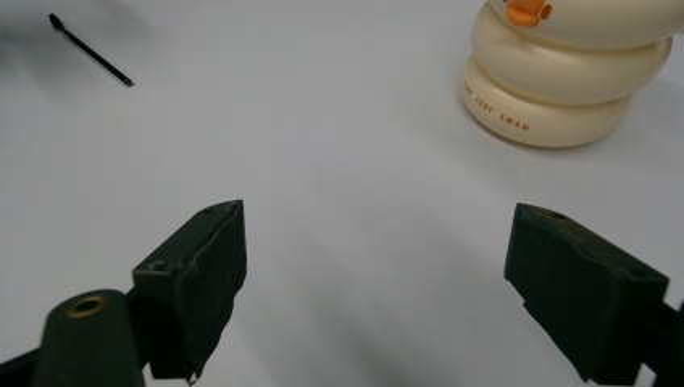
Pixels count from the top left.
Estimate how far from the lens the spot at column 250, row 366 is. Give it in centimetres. Somewhere near 14.9 centimeters.
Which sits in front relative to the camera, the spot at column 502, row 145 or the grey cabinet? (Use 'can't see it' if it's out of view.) can't see it
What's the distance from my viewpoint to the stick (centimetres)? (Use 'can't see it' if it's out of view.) Estimated at 32.5 centimeters.
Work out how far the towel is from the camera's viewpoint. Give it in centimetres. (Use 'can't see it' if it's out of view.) can't see it
